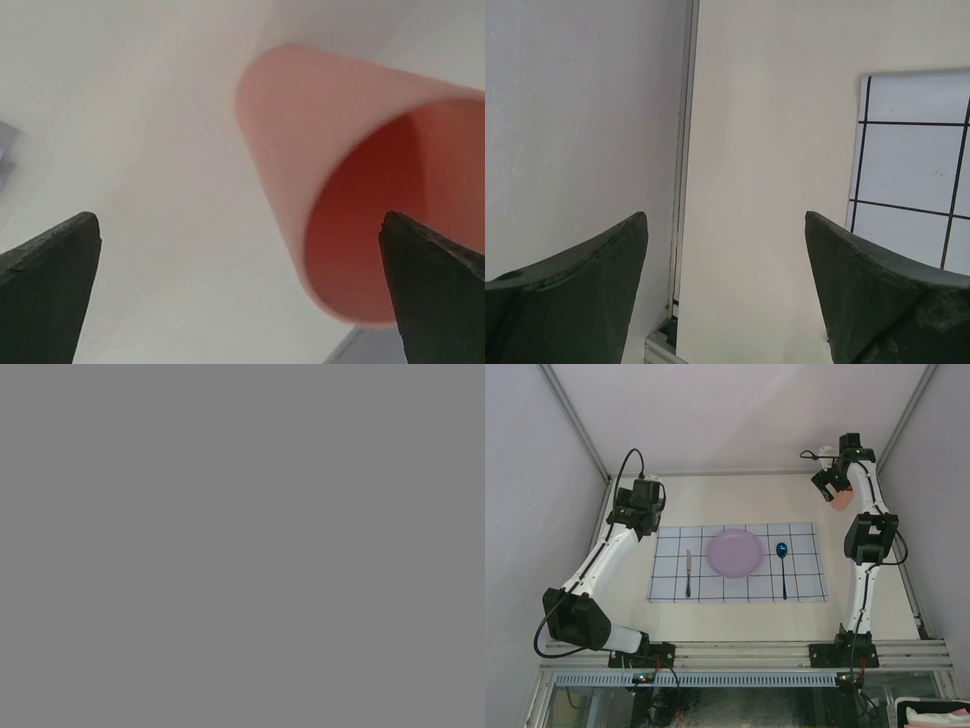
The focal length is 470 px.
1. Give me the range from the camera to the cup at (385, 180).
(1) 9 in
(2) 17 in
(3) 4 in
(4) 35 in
(1)
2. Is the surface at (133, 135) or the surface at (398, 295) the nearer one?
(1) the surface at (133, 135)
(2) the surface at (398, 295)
(2)
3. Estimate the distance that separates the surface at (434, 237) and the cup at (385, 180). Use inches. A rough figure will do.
4 in
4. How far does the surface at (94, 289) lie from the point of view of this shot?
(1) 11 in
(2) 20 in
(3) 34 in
(1)
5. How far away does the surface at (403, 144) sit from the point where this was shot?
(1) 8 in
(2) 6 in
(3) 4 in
(1)
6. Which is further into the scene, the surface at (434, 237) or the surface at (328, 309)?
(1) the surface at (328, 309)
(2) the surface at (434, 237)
(1)
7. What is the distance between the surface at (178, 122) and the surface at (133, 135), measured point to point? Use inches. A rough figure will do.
1 in
